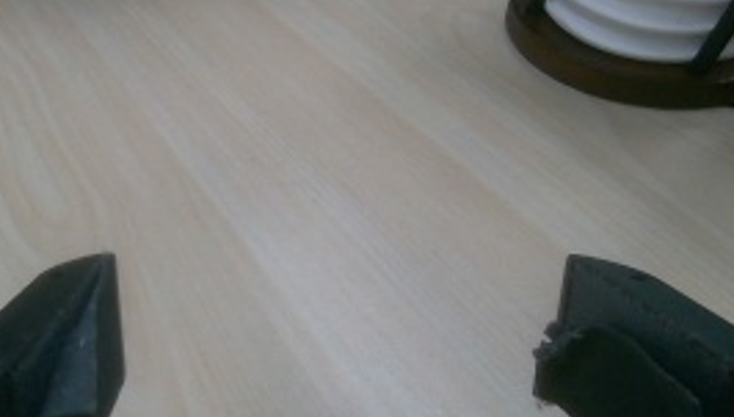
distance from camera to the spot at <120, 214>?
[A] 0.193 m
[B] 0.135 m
[A]
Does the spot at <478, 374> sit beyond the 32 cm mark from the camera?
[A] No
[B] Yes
[A]
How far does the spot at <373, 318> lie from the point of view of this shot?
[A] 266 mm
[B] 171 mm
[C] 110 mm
[B]
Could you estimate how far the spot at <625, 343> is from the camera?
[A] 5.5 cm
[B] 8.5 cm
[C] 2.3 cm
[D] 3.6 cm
[B]
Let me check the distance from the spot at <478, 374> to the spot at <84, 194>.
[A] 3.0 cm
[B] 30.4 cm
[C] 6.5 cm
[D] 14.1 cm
[D]
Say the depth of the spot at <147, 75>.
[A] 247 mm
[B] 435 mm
[A]
